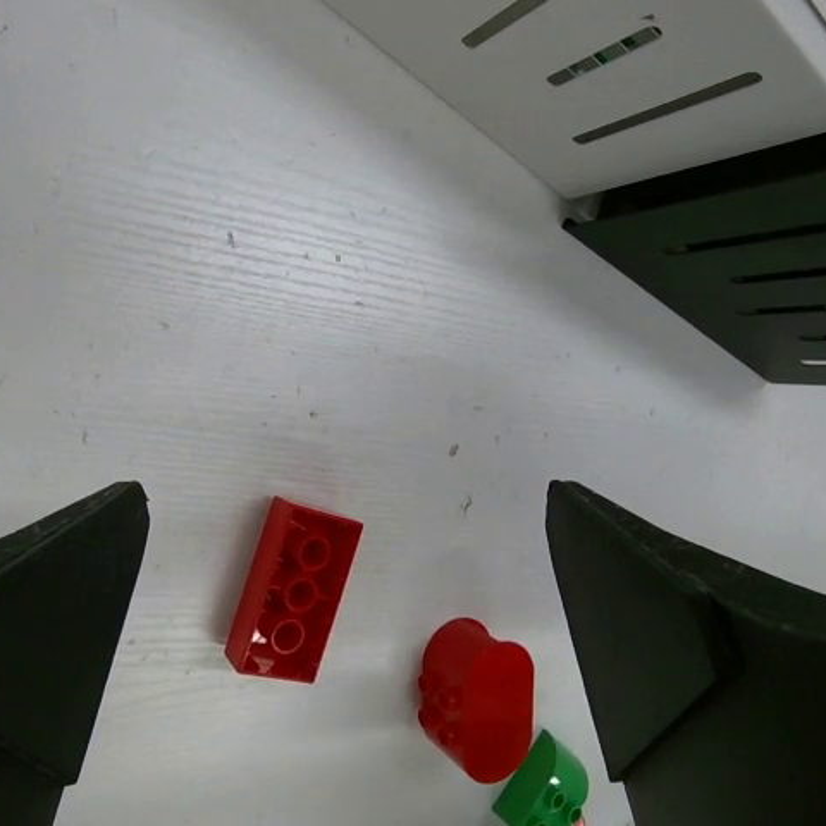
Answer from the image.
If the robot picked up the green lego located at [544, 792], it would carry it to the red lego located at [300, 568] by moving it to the left in the frame.
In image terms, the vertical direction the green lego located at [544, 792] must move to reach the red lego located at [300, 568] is up.
